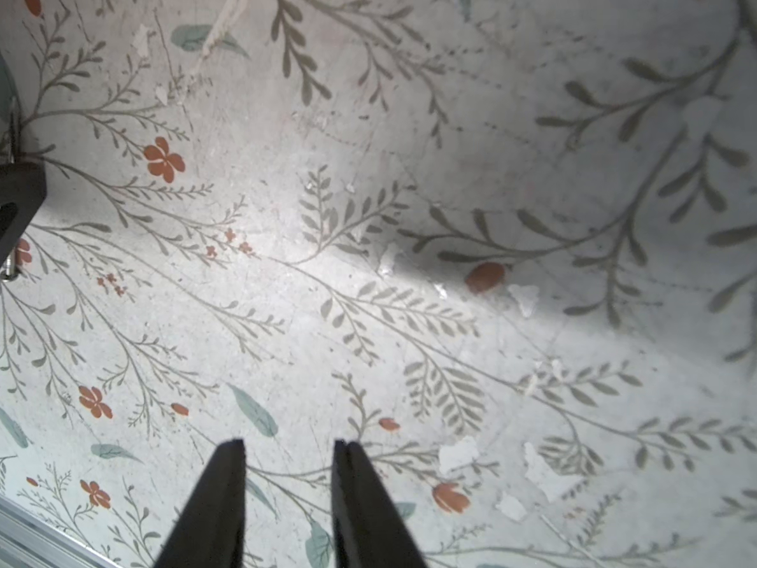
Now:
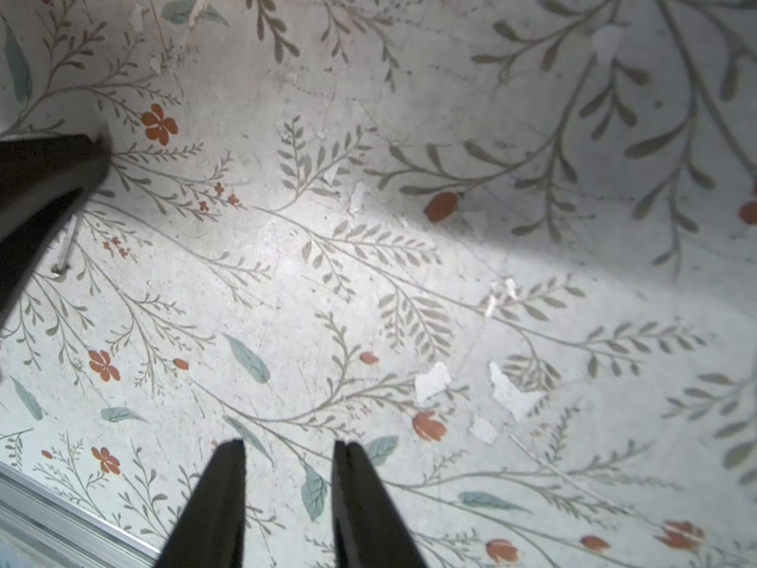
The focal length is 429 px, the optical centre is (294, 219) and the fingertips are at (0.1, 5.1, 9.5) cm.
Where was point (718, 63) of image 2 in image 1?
out of view
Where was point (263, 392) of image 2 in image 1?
[269, 445]
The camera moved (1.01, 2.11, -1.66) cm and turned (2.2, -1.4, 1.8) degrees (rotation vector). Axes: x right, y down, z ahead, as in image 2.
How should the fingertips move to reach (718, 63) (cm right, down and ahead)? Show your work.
Match in image 1: out of view, so can't triangulate
Estimated depth ≈ 10.0 cm
Right of the camera ≈ 9.9 cm
Down from the camera ≈ -3.4 cm
From the fingertips = (right, down, depth) − fingertips = (9.9, -3.4, 10.0) − (0.1, 5.1, 9.5) = (9.8, -8.5, 0.5) cm
Between the fingers? no
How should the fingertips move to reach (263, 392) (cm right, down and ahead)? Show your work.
Match in image 1: (269, 445)
Lens distortion: small
With the camera's turn undone = (269, 445) rotated by (-2.2, 1.4, -1.8) degrees = (287, 467)
Shift in y = 467 − 392 = 75 px
Pixels from centre = 467 − 219 = 248 px
Depth = (focal length × move down − pixels from centre × move ahead) ÷ shift = (429 × 2.11 − 248 × (-1.66)) ÷ 75 = (905.19 − (-411.68)) ÷ 75 = 1316.87 ÷ 75 = 17.6 cm
Right of the camera ≈ -1.3 cm
Down from the camera ≈ 6.6 cm
From the fingertips = (right, down, depth) − fingertips = (-1.3, 6.6, 17.6) − (0.1, 5.1, 9.5) = (-1.4, 1.5, 8.1) cm
Between the fingers? no
